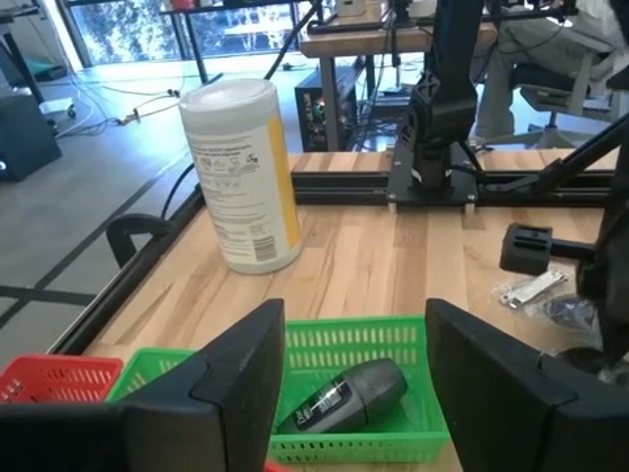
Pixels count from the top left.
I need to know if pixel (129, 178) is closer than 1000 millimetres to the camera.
No
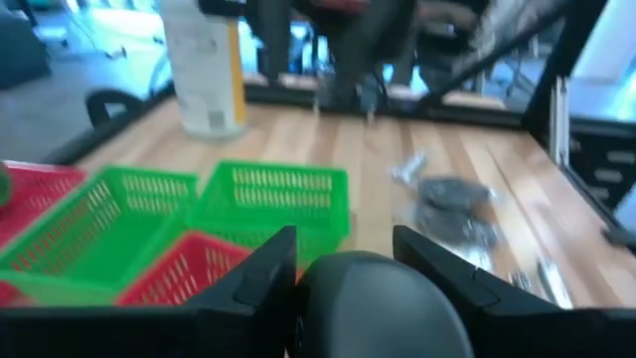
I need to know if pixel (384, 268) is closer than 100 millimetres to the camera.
Yes
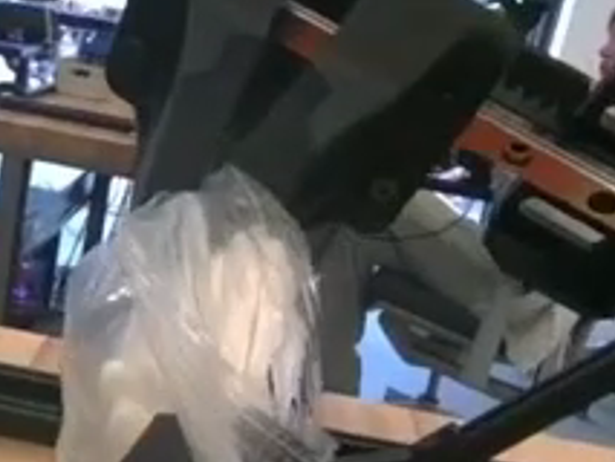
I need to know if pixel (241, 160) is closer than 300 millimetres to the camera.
Yes
